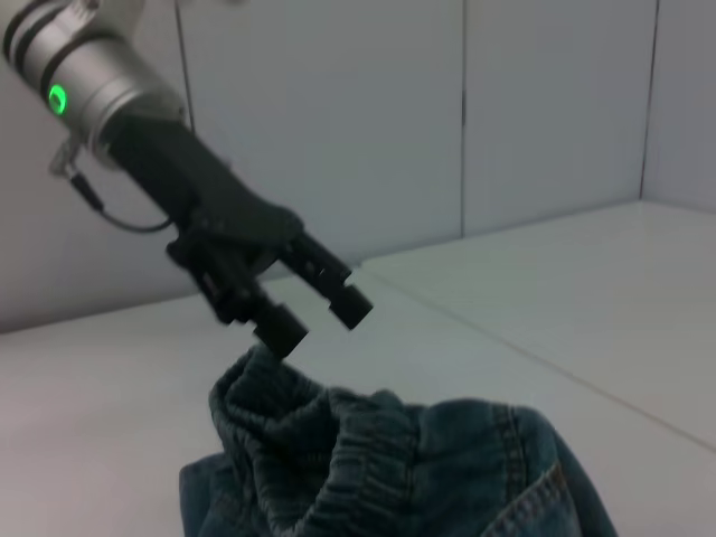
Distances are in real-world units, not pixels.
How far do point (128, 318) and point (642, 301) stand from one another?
0.58m

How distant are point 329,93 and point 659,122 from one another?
58.9 centimetres

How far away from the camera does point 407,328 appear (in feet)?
2.36

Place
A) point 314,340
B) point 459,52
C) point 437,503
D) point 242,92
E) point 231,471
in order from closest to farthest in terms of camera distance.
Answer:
1. point 437,503
2. point 231,471
3. point 314,340
4. point 242,92
5. point 459,52

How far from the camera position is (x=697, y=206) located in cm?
110.4

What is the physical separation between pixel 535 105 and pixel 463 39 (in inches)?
6.55

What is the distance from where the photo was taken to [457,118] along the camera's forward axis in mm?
963

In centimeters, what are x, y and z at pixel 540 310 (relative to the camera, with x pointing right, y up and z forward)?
(19.5, -4.5, 75.0)

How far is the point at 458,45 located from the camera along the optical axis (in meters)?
0.93

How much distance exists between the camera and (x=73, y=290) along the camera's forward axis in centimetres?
79.2

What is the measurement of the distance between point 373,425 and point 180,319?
0.51 m

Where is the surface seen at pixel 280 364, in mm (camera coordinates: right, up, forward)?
(-54, -61, 438)

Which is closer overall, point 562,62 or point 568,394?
point 568,394

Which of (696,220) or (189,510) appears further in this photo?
(696,220)

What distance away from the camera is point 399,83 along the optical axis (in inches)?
35.59

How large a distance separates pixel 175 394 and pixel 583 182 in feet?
2.54

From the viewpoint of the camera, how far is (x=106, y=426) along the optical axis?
22.04 inches

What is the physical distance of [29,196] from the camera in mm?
740

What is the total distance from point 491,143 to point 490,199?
0.280ft

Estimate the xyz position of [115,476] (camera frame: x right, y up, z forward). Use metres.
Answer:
(-0.179, -0.149, 0.494)

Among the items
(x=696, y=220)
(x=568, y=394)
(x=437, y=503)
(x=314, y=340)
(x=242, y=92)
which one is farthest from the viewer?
(x=696, y=220)

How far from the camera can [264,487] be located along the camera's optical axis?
0.36 metres

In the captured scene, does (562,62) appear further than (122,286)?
Yes
